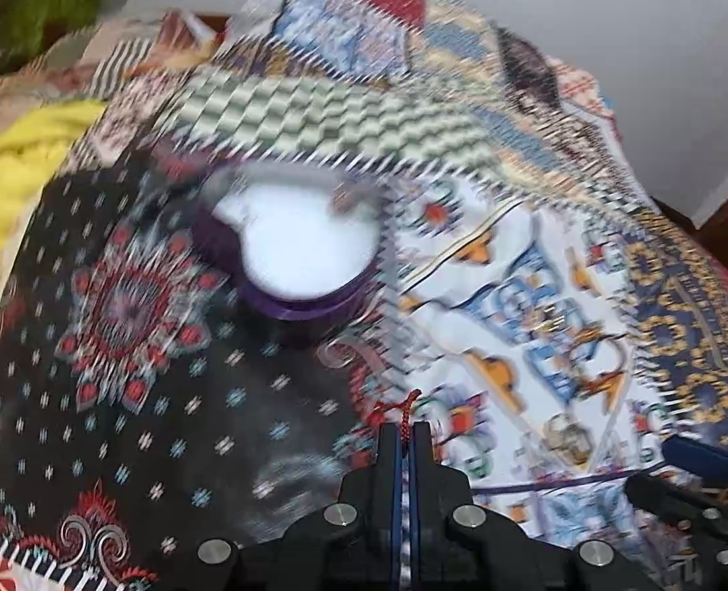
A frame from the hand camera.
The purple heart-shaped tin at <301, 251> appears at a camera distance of 18.7 cm.
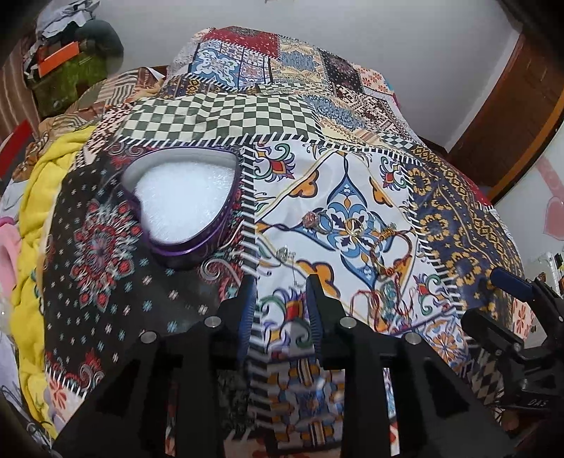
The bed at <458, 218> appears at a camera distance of 21.0 cm.
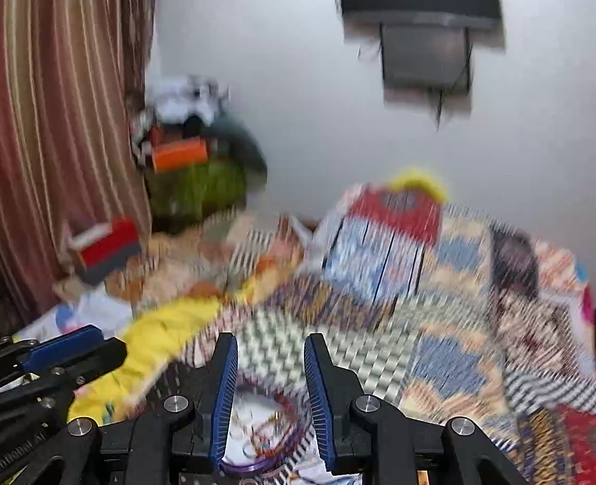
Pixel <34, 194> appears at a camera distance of 121.5 cm.
